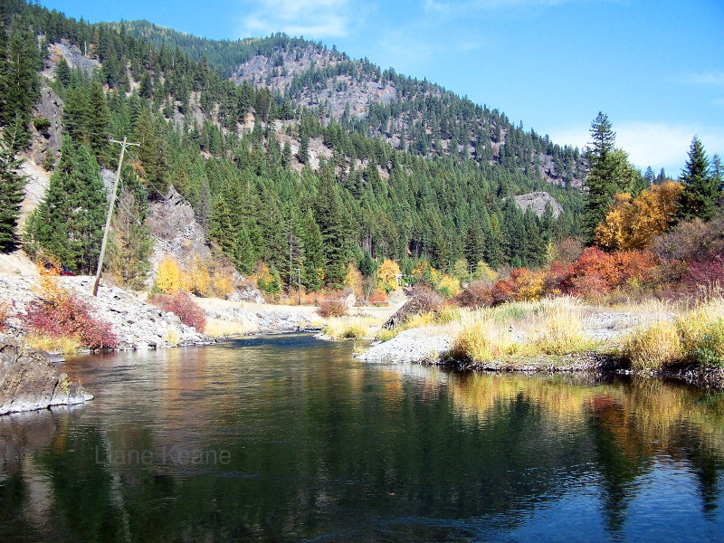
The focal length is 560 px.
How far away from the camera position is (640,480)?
27.6 feet

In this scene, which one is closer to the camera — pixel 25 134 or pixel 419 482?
pixel 419 482

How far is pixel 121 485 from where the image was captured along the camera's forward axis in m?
8.50

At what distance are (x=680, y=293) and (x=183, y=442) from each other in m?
23.7

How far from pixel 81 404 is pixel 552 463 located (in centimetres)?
1190

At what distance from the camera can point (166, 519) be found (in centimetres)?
718

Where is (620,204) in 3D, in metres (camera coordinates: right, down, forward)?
(27.88, -7.18, 60.88)

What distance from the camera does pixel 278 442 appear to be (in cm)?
1095

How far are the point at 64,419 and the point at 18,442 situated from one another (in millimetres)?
2148

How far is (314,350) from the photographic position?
3147 cm

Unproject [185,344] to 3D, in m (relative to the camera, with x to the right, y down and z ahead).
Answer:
(-11.20, 4.64, 35.91)

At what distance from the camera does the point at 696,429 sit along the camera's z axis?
36.6 feet

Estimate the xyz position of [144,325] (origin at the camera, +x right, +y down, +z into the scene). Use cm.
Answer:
(-1362, 337, 3531)

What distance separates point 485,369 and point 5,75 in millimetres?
72471

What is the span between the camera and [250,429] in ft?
39.4

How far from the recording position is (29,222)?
5259 centimetres

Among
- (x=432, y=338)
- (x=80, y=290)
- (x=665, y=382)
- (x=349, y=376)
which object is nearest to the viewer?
(x=665, y=382)

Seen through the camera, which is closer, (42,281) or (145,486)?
(145,486)

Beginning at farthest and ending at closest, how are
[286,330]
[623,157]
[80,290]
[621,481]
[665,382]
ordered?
[623,157]
[286,330]
[80,290]
[665,382]
[621,481]

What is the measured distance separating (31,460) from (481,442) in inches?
317

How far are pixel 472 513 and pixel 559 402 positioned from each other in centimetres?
802

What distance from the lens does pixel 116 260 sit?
183ft

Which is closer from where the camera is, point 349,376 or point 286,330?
point 349,376
